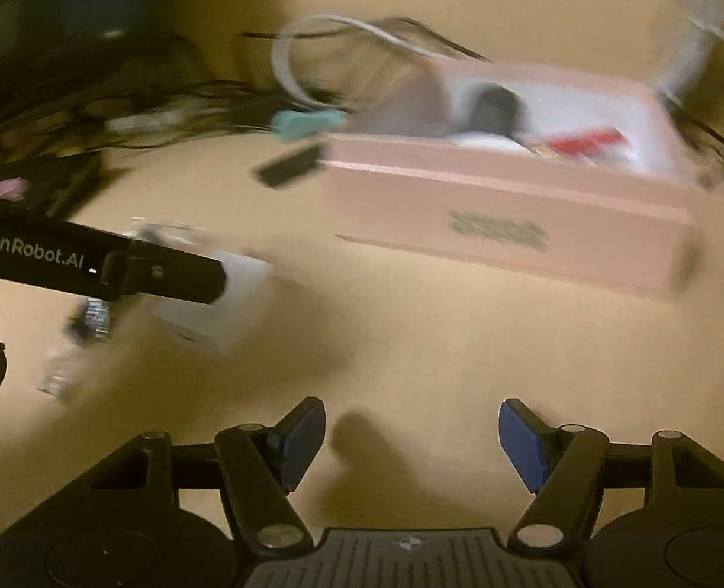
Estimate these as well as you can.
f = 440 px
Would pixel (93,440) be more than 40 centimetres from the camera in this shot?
no
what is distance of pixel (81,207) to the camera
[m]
approx. 0.396 metres
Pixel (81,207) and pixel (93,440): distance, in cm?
approx. 31.5 centimetres
